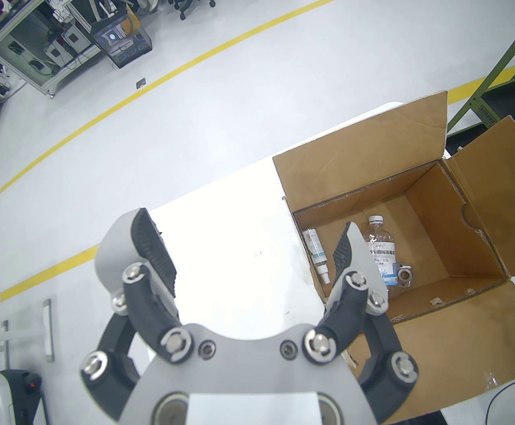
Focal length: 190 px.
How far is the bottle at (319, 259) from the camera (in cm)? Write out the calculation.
Actual span ≈ 13.9 cm
Edge pixels: (308, 228), (328, 283)
Apparent span = √((328 − 308)² + (283 − 228)²) = 59 px
Distance from the camera = focal length × actual span / apparent span = 190 × 13.9 / 59 = 44.8 cm
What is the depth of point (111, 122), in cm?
186.3
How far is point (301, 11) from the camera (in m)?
1.656
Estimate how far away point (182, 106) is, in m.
1.670
